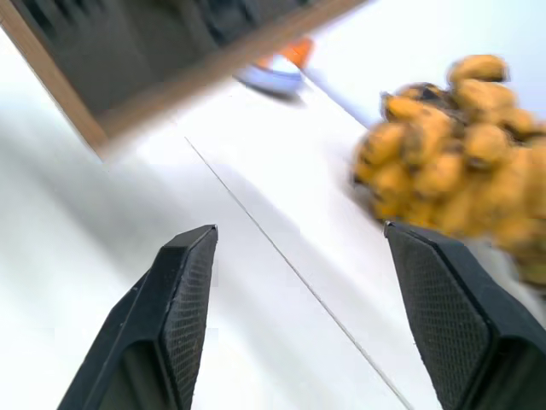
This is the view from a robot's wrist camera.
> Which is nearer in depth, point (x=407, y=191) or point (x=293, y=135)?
Point (x=407, y=191).
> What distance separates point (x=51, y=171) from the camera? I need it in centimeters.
25.3 cm.
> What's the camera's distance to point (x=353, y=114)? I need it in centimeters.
65.9 cm.
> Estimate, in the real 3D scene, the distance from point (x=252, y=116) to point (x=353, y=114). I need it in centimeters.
27.3 cm.
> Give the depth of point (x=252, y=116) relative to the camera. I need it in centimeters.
46.8 cm.
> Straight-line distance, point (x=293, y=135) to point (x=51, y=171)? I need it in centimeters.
31.0 cm.
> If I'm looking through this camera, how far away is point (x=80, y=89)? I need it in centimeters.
14.9 cm.
